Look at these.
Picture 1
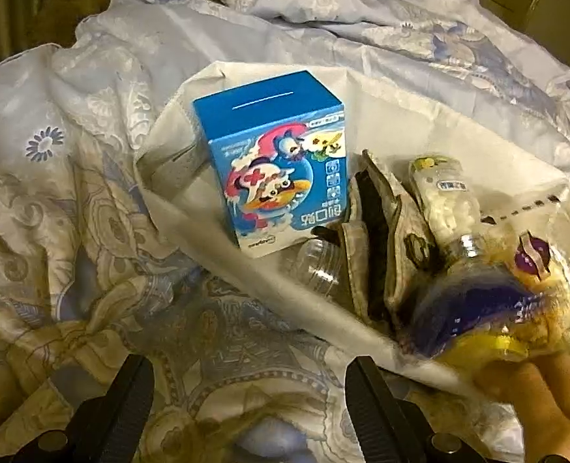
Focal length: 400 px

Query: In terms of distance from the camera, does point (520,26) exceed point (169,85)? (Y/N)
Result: Y.
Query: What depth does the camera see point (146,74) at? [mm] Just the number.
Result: 332
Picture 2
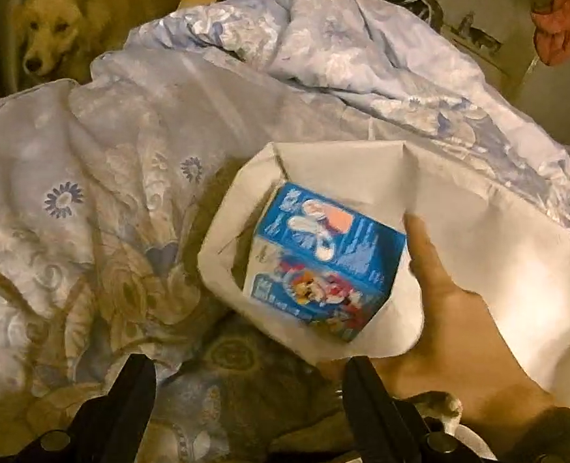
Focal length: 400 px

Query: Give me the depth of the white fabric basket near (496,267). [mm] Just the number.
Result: 296
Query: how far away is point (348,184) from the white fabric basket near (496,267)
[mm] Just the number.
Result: 143
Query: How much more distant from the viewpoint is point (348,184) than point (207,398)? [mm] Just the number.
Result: 120
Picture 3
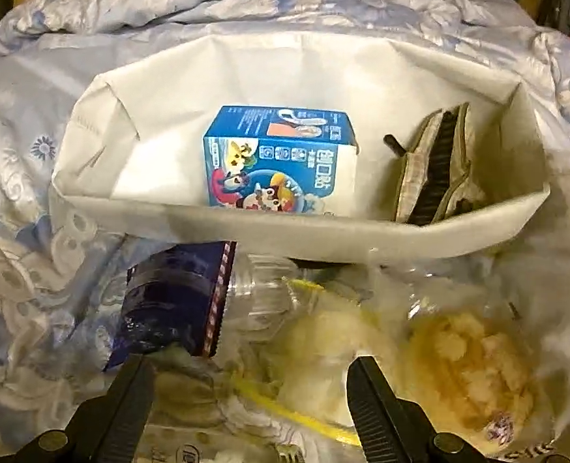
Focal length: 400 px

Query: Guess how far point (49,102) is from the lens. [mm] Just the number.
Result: 352
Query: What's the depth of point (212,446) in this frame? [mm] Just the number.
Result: 136
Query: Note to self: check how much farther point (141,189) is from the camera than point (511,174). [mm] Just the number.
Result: 81
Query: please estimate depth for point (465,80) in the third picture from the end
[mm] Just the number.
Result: 438
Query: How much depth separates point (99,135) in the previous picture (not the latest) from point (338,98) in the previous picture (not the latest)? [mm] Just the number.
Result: 219
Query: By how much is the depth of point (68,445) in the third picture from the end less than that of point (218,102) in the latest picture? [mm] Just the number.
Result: 258
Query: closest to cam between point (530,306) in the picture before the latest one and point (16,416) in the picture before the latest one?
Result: point (16,416) in the picture before the latest one
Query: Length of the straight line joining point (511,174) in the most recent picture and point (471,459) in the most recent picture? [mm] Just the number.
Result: 242
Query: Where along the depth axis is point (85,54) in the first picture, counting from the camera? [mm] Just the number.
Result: 328
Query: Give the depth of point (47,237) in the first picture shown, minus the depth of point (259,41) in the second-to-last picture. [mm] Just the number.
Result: -304
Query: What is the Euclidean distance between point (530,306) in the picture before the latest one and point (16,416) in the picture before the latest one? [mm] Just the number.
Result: 362
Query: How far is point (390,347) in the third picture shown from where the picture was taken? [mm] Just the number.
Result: 205
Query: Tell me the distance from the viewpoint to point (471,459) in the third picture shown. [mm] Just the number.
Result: 66
